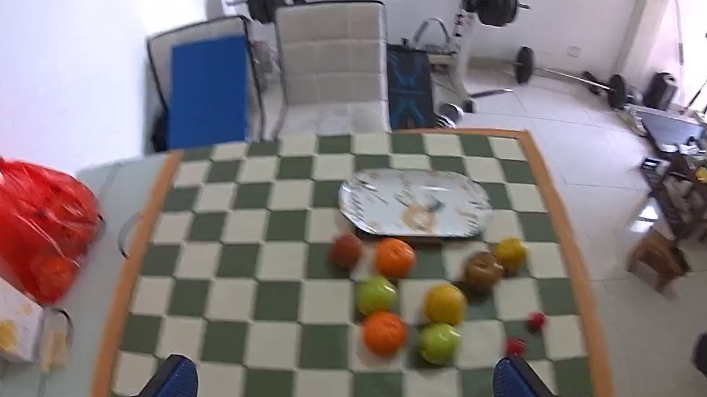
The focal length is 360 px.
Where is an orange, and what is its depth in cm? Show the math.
Pixel: (394, 259)
Edge pixels: (376, 247), (411, 269)
Apparent span = √((411 - 376)² + (269 - 247)²) = 41 px
Real span ≈ 6.4 cm
Distance = focal length × real span / apparent span = 360 × 6.4 / 41 = 56.2 cm
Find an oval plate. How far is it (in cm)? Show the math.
Pixel: (385, 201)
Edge pixels: (338, 201), (490, 205)
Apparent span = √((490 - 338)² + (205 - 201)²) = 152 px
Real span ≈ 28.3 cm
Distance = focal length × real span / apparent span = 360 × 28.3 / 152 = 67.0 cm
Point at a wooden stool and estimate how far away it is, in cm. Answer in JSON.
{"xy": [650, 243], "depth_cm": 119.6}
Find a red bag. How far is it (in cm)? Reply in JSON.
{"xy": [40, 214], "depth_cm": 52.5}
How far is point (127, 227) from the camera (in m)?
0.678
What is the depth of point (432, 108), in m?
1.747
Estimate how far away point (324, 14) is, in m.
1.085
